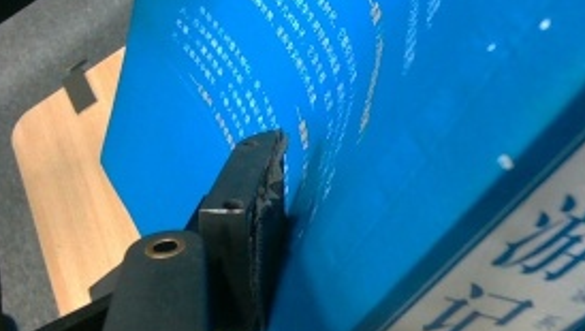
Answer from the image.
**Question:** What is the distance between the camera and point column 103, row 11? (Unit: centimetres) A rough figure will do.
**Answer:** approximately 144cm

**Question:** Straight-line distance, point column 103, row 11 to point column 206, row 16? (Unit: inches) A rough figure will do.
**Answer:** approximately 57in

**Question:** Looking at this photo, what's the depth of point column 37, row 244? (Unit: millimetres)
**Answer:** approximately 1166mm

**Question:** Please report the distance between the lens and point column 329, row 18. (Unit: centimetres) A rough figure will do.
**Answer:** approximately 10cm

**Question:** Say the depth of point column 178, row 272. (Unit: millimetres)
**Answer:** approximately 66mm

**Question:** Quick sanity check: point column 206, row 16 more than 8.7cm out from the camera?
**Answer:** yes

